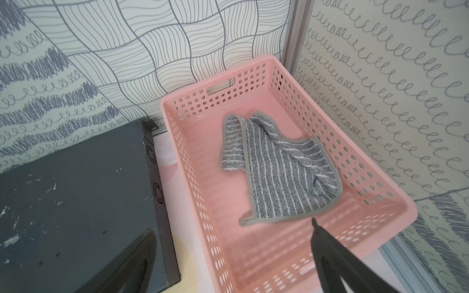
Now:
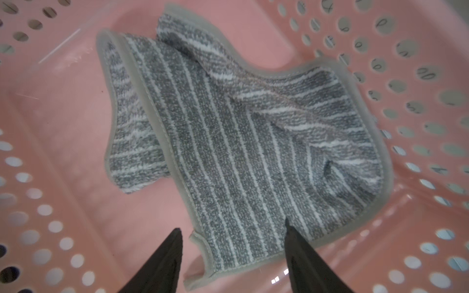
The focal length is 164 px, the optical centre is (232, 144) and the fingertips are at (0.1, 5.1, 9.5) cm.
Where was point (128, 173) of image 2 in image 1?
[229, 161]
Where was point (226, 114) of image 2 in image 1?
[271, 149]
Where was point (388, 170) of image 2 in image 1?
[339, 183]
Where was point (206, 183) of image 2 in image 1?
[258, 176]
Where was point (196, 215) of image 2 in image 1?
[251, 188]
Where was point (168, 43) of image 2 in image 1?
[254, 121]
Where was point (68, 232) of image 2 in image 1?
[196, 182]
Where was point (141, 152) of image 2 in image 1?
[236, 155]
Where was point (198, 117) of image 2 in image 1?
[259, 148]
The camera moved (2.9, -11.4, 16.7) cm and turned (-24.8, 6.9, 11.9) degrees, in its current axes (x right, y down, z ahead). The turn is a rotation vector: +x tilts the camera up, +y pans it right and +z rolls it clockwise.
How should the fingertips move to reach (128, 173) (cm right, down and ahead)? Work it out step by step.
Match in image 1: (229, 161)
Lens distortion: small
Corrected for the turn = (229, 161) rotated by (24.8, -6.9, -11.9) degrees = (204, 91)
Parallax in y = 91 - 173 = -82 px
Pixels from centre = 91 - 144 = -53 px
Depth = (focal length × move down - pixels from centre × move ahead) / parallax = (164 × (-11.4) - (-53) × 16.7) / (-82) = (-1869.6 - (-885.1)) / (-82) = -984.5 / (-82) = 12.0 cm
Right of the camera = (x - centre x) × depth / focal length = (128 - 232) × 12.0 / 164 = -7.6 cm
Down from the camera = (y - centre y) × depth / focal length = (173 - 144) × 12.0 / 164 = 2.1 cm
Offset = (right, down, depth) - fingertips = (-7.6, 2.1, 12.0) - (0.1, 5.1, 9.5) = (-7.7, -3.0, 2.5) cm
Would the fingertips close on that exact spot? no
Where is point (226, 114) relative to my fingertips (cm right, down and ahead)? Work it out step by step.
Match in image 1: (271, 149)
Lens distortion: small
Corrected for the turn = (271, 149) rotated by (24.8, -6.9, -11.9) degrees = (246, 68)
Parallax in y = 68 - 114 = -46 px
Pixels from centre = 68 - 144 = -76 px
Depth = (focal length × move down - pixels from centre × move ahead) / parallax = (164 × (-11.4) - (-76) × 16.7) / (-46) = (-1869.6 - (-1269.2)) / (-46) = -600.4 / (-46) = 13.1 cm
Right of the camera ≈ -0.5 cm
Down from the camera ≈ -2.2 cm
Offset = (right, down, depth) - fingertips = (-0.5, -2.2, 13.1) - (0.1, 5.1, 9.5) = (-0.6, -7.3, 3.6) cm
Would the fingertips close on that exact spot? no
